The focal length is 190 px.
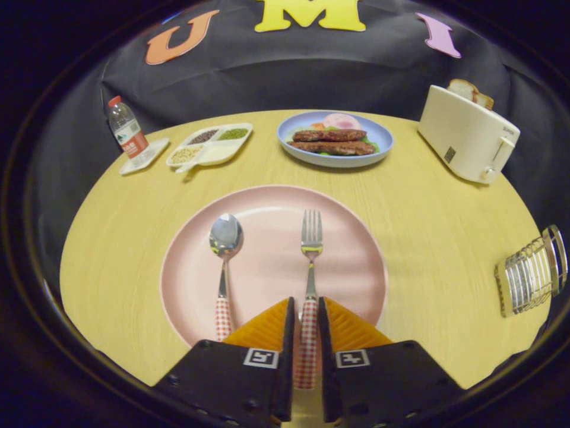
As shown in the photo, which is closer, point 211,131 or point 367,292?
point 367,292

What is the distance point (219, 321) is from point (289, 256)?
96 millimetres

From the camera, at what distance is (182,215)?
0.24 m

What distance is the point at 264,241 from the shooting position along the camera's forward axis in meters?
0.19

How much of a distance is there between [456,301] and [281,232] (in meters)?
0.21

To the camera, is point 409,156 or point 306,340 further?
point 409,156

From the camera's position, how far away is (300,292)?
0.15m

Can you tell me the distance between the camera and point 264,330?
9.1 centimetres

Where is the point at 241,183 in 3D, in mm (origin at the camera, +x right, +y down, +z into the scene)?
(-63, -50, 269)

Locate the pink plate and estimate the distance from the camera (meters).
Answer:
[355,261], 0.161 meters

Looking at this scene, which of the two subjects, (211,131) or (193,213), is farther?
(211,131)

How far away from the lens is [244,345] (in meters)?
0.07

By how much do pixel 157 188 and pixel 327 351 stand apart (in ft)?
1.20

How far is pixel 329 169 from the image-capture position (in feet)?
0.90

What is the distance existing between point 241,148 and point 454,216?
379mm

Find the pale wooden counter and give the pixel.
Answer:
(439,225)

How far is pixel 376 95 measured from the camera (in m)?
0.46

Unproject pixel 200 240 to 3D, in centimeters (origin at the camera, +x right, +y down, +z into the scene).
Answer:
(-9.2, 3.2, 19.1)

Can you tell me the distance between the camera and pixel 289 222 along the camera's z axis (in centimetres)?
20.3

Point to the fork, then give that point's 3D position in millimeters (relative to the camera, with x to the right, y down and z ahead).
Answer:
[311,253], at (24, 42, 175)
